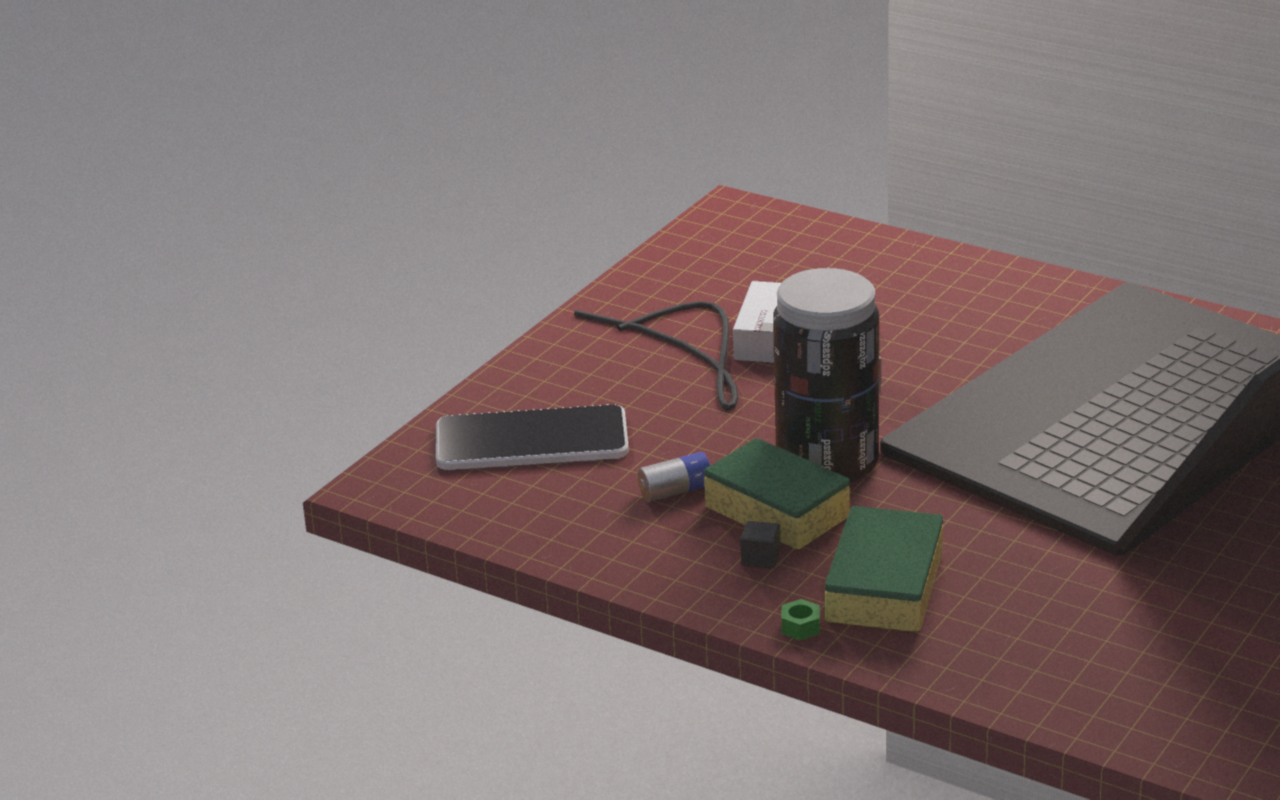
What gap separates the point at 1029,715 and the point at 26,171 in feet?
10.62

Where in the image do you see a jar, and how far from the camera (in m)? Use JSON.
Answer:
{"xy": [827, 370], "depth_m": 1.916}

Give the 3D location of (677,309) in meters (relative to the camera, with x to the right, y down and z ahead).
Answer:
(0.031, -0.075, 2.210)

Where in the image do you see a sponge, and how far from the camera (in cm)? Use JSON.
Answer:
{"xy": [777, 491], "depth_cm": 190.9}

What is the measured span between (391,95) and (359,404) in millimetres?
1095

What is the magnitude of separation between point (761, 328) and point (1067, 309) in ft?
0.86

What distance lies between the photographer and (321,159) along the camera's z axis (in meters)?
4.61

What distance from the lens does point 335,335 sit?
13.365ft

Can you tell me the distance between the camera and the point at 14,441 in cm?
384.5

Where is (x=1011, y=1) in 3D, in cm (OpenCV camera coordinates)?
(35.7, -38.3, 256.7)

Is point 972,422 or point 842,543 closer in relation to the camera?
point 842,543

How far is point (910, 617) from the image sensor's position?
1804 mm

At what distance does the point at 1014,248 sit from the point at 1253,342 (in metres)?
0.61

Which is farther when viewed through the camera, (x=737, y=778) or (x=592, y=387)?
(x=737, y=778)

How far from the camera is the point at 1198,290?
2601mm

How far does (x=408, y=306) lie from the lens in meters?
4.14

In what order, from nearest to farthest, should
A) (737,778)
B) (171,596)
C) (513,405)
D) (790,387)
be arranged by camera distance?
(790,387)
(513,405)
(737,778)
(171,596)

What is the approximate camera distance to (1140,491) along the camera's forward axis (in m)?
1.93

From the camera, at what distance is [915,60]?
2658mm
